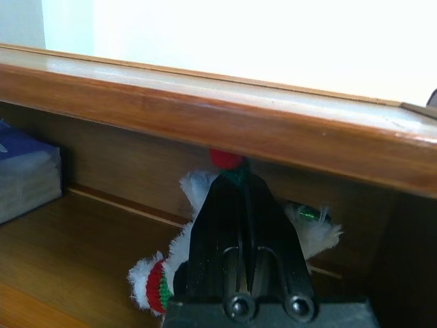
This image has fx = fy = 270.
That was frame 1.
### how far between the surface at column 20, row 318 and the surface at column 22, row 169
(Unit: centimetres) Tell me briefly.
It's about 14.5 cm.

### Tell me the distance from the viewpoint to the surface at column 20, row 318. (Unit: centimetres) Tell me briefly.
The depth is 17.4 cm.

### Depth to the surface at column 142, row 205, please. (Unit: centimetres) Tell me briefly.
About 30.6 cm.

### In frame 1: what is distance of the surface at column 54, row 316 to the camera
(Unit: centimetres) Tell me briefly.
Its depth is about 17.7 cm.

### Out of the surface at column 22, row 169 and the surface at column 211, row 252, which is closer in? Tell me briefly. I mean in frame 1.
The surface at column 211, row 252 is in front.

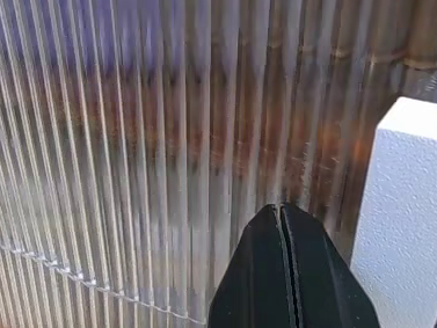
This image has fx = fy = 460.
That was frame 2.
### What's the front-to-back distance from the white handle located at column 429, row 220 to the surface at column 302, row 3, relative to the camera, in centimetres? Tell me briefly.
3.4 cm behind.

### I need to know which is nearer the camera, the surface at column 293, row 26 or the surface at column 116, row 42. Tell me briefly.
That's the surface at column 293, row 26.

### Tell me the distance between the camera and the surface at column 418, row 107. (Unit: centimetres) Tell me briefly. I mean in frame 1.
It's 14.0 cm away.

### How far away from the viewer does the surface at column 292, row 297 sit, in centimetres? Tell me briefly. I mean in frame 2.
I'd say 7.5 cm.

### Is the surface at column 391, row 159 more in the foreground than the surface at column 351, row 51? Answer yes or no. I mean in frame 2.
Yes.

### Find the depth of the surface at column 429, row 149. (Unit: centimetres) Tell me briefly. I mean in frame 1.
Roughly 4.8 cm from the viewpoint.

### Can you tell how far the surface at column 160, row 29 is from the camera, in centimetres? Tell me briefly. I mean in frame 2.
It's about 13.6 cm away.

